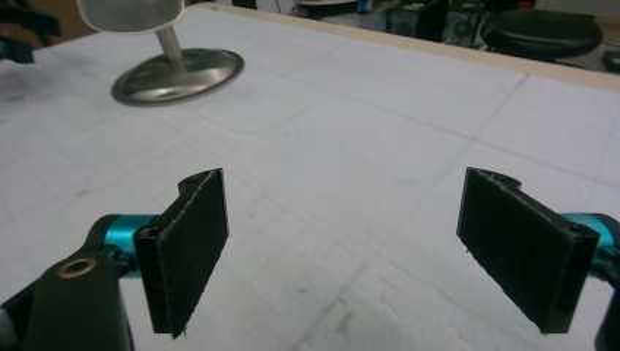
[request] Depth estimate for the spot at pixel (38,21), please. (Unit: metres) Reply in plain English.
[reply] It's 0.373 m away.
[request] Calculate the distance from the spot at pixel (75,189) to the spot at pixel (126,28). (Unit: metres) Reply in plain English.
[reply] Straight line: 0.171 m.
[request] what is distance of the spot at pixel (126,28) to the camera
(Unit: metres) Reply in plain English.
[reply] 0.304 m from the camera.
[request] Between the spot at pixel (103,262) and the spot at pixel (477,242), what's closest to the camera? Reply in plain English.
[reply] The spot at pixel (103,262) is closer.
[request] I want to know how far the spot at pixel (609,196) is from the camera. (Unit: metres) Reply in plain English.
[reply] Approximately 0.183 m.
[request] Let me know the depth of the spot at pixel (75,189). (Unit: metres) Reply in plain English.
[reply] Roughly 0.226 m from the viewpoint.
[request] Taking depth into account, what's the distance between the spot at pixel (418,59) and the spot at pixel (477,242)? (Unit: metres) Reply in plain English.
[reply] They're about 0.299 m apart.
